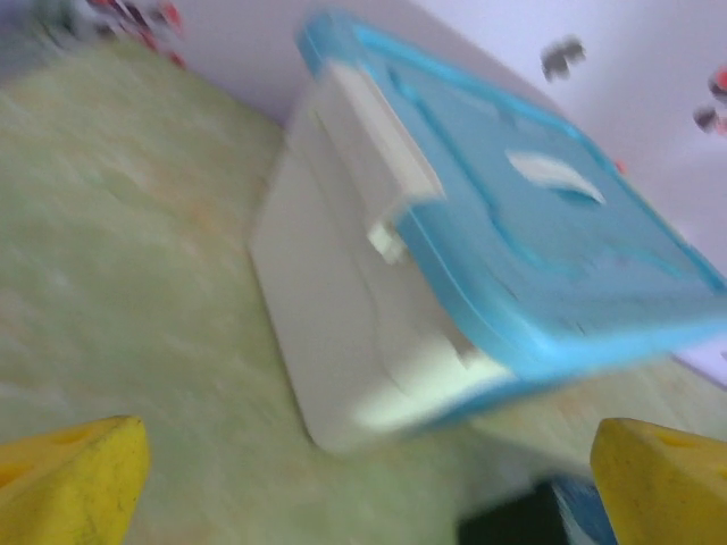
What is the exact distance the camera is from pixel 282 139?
498 millimetres

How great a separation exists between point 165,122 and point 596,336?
40.0cm

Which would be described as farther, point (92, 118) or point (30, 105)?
point (92, 118)

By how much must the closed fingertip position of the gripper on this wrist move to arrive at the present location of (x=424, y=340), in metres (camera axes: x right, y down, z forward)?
(0.025, -0.001, 0.095)

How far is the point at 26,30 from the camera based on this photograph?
424mm

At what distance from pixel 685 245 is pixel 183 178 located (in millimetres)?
421

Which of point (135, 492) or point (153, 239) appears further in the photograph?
point (153, 239)

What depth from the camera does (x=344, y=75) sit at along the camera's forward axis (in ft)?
0.716

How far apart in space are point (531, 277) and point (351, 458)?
0.596ft

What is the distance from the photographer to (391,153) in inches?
7.44

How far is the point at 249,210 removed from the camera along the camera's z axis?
1.293 feet

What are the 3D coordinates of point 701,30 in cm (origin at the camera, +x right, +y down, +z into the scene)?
(32.1, -23.0, 42.1)

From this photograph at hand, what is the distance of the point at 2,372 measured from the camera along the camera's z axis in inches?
8.70

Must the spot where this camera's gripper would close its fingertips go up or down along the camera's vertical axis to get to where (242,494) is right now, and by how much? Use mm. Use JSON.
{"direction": "down", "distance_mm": 92}

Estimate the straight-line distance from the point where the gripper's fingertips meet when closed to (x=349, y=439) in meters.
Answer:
0.182

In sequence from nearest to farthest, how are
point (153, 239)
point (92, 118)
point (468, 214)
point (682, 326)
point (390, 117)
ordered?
point (468, 214) → point (390, 117) → point (682, 326) → point (153, 239) → point (92, 118)

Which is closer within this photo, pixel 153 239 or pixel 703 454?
pixel 703 454

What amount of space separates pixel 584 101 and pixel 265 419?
0.448 m

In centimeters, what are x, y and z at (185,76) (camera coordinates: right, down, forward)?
(-19.2, -21.1, 47.9)

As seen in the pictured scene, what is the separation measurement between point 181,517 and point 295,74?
1.405ft

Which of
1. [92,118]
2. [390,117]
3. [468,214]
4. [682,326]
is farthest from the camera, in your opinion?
[92,118]

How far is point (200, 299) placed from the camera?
30.9cm

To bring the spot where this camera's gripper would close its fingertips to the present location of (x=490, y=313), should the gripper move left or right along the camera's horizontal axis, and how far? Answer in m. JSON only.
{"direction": "right", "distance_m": 0.042}

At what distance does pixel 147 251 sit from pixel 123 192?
5.9 centimetres

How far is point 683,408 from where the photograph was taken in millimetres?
592

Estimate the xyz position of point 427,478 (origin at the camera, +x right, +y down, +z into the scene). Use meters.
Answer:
(0.045, 0.145, 0.311)

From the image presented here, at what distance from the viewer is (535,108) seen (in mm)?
384
